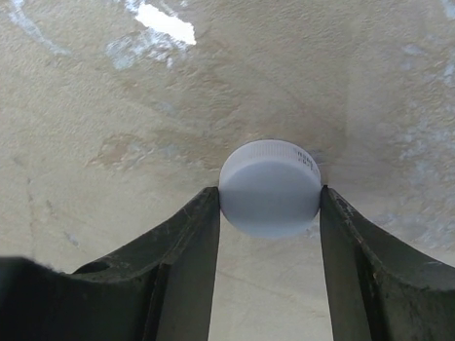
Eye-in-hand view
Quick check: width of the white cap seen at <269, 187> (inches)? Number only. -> 1.4
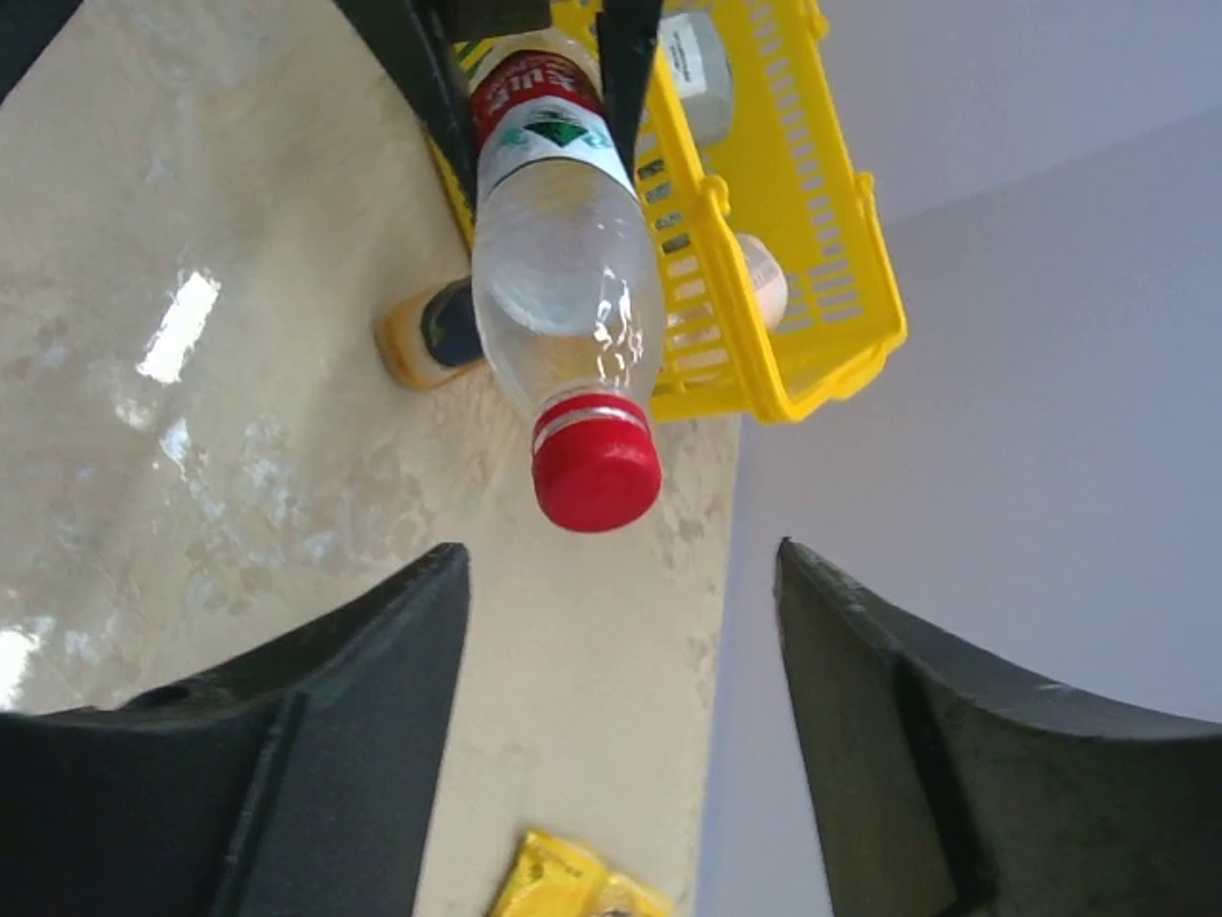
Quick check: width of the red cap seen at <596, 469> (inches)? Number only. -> 1.2
